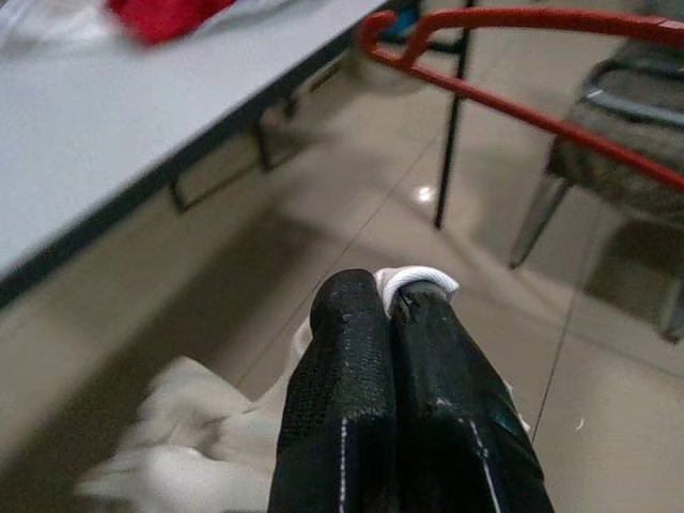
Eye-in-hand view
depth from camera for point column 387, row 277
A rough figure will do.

9 cm

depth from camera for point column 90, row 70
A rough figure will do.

32 cm

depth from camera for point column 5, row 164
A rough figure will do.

24 cm

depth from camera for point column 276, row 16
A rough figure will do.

37 cm

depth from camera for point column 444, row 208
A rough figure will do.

117 cm

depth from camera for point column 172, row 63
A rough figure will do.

32 cm

